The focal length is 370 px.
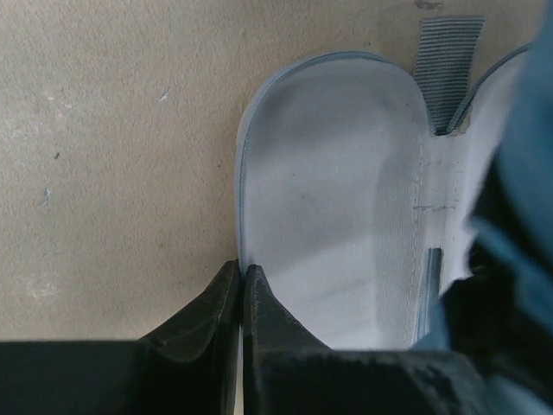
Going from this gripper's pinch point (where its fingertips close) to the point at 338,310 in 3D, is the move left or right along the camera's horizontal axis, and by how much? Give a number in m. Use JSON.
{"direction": "right", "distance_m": 0.042}

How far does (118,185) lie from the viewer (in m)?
0.132

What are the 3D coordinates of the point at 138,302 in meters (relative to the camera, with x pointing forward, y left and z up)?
(0.150, 0.057, -0.039)

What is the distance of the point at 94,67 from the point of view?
0.386 feet

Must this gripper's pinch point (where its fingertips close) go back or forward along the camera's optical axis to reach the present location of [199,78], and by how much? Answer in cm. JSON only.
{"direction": "back", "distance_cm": 2.0}

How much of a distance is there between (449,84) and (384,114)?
0.032 m

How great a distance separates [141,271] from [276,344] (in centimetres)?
9.0

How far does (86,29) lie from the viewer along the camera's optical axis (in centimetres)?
11.3

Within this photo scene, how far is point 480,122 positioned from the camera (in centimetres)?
16.2

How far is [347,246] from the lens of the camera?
0.169m

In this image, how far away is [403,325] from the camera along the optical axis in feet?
0.627

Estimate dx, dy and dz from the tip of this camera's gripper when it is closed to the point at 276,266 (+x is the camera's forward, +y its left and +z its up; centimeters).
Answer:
(1.5, -1.3, -0.1)

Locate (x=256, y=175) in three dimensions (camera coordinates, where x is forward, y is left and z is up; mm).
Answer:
(146, 8, 13)

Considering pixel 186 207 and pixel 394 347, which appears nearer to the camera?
pixel 186 207

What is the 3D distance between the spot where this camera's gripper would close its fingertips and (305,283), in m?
0.035

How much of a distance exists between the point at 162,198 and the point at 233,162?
3.0cm

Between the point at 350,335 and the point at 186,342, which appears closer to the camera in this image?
the point at 186,342

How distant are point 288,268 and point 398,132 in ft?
0.242

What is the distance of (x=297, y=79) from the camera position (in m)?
0.137

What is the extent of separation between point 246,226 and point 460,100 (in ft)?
0.345

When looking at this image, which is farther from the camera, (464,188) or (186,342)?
(464,188)

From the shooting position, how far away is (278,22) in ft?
0.423

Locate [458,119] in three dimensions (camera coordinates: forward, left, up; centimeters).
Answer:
(16.2, -7.8, 3.8)

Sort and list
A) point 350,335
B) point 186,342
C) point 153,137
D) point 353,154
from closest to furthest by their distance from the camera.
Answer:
point 186,342, point 153,137, point 353,154, point 350,335

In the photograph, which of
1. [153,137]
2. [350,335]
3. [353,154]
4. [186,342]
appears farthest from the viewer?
[350,335]

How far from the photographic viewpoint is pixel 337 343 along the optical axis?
0.609ft

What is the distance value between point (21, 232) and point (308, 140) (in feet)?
0.363
